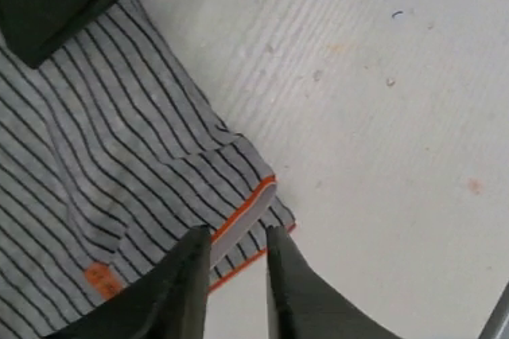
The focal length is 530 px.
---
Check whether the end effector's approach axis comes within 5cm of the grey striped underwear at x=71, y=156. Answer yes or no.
No.
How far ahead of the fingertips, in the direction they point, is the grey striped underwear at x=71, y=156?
5.7cm.
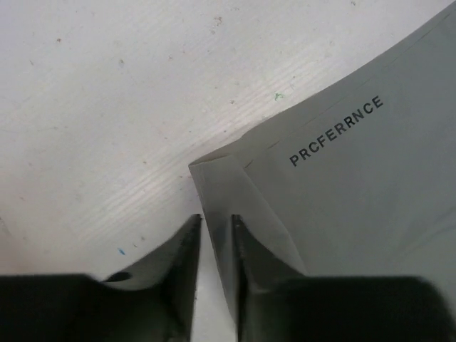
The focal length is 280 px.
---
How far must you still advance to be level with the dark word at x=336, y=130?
7.3cm.
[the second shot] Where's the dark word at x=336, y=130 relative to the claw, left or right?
Right.
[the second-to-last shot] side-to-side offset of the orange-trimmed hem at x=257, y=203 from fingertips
Right by 0.4cm.
